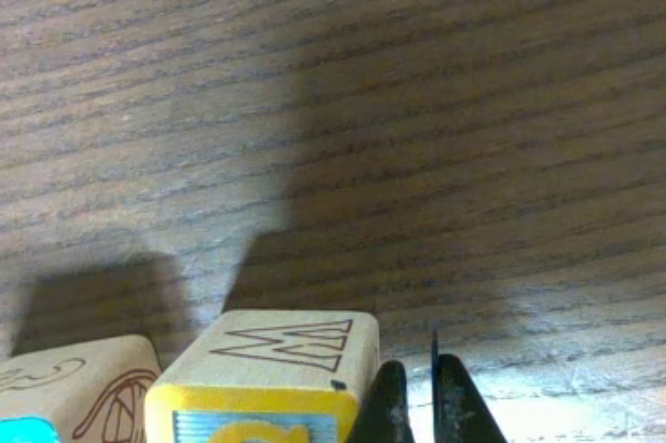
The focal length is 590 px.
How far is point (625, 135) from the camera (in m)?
0.102
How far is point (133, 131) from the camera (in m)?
0.105
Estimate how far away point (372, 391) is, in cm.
8.2
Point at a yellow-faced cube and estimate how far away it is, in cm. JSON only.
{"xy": [251, 407], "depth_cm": 7.8}
